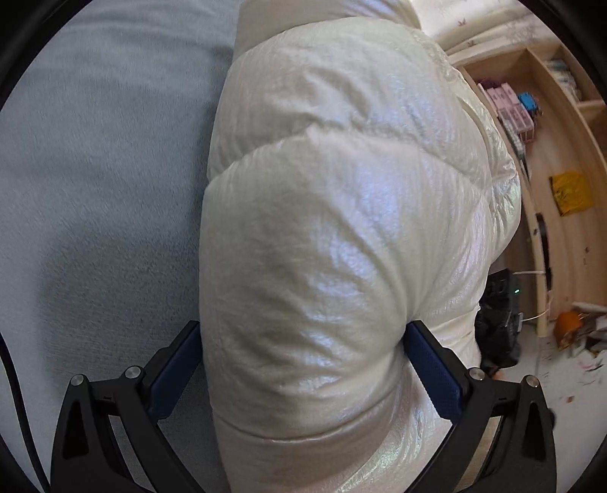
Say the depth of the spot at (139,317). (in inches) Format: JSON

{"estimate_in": 3.1}

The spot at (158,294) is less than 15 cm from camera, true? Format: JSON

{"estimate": true}

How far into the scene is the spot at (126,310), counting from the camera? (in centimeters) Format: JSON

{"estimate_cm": 7.4}

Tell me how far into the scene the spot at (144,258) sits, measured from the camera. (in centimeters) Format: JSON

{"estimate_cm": 8.2}

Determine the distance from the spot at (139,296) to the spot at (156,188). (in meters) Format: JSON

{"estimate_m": 0.048}

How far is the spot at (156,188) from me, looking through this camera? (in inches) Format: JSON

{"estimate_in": 3.4}

